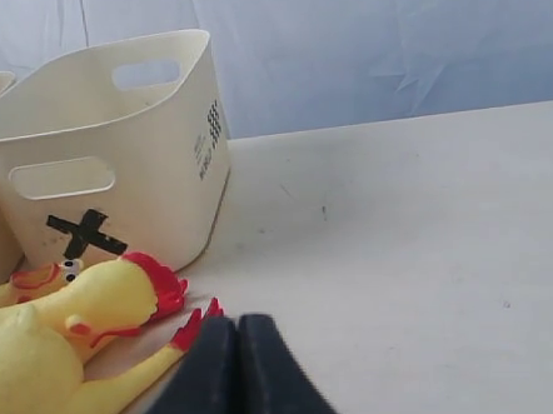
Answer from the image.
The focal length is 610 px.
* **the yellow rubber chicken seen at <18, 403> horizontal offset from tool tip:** left by 11.8 centimeters
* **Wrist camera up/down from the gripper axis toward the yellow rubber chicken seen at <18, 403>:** down
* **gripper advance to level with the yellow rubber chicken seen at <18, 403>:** 18.0 centimeters
